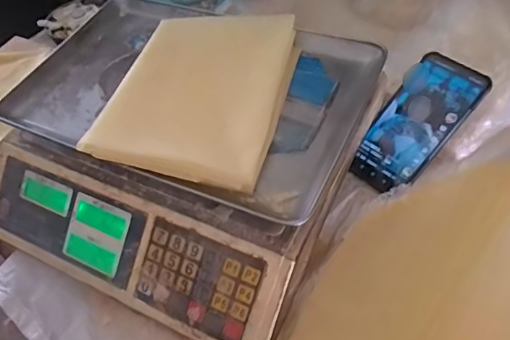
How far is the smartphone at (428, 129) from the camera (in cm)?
50.2
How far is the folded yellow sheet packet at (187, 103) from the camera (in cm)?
44.5
